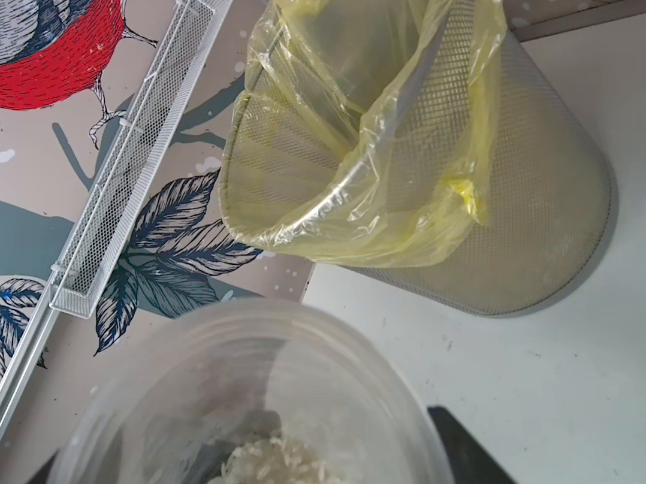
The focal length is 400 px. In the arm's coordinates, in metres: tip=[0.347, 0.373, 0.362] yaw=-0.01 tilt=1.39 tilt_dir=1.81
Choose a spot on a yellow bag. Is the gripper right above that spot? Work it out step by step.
Yellow bag: at (354, 175)
Going straight down, the gripper lands: below the image
Error right in the image ≈ -0.007 m
Error up in the image ≈ 0.133 m
Image right, in the arm's axes = (cos(yaw), sin(yaw)) = (cos(-0.01), sin(-0.01)) = (1.000, -0.010)
Image up, in the arm's axes = (-sin(yaw), cos(yaw)) = (0.010, 1.000)
Move = error right * image right + error up * image up = -0.007 * (1.000, -0.010) + 0.133 * (0.010, 1.000) = (-0.006, 0.133) m
New position = tip + move = (0.347, 0.373) + (-0.006, 0.133) = (0.341, 0.506) m
Length of the move = sqrt((-0.006)^2 + 0.133^2) = 0.133 m
Lined up (within 0.02 m)? 0.133 >= 0.02, so no
